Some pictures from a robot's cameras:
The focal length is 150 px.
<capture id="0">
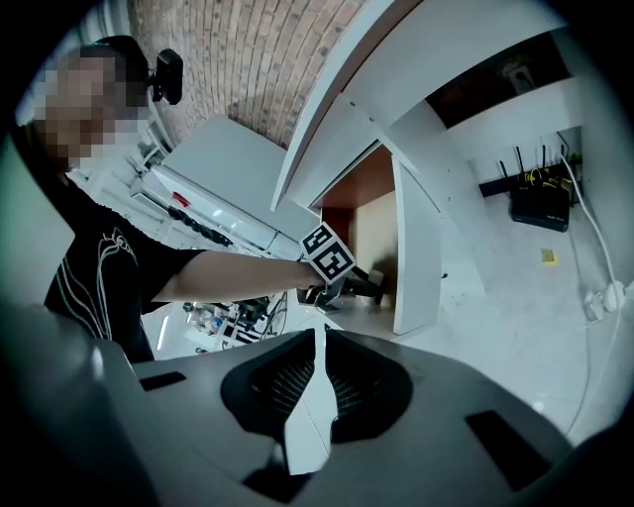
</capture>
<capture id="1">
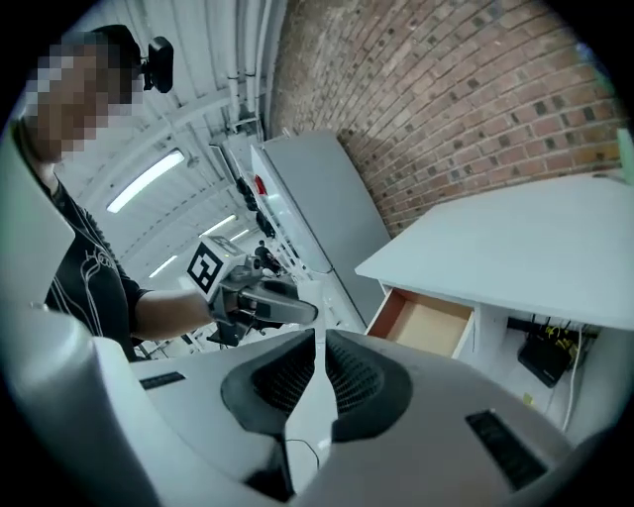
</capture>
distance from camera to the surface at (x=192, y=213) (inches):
106
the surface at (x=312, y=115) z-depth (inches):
40
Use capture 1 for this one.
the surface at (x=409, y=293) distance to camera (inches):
19
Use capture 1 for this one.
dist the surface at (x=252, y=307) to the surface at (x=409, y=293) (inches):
20
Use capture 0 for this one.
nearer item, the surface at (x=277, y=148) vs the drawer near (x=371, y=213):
drawer near (x=371, y=213)
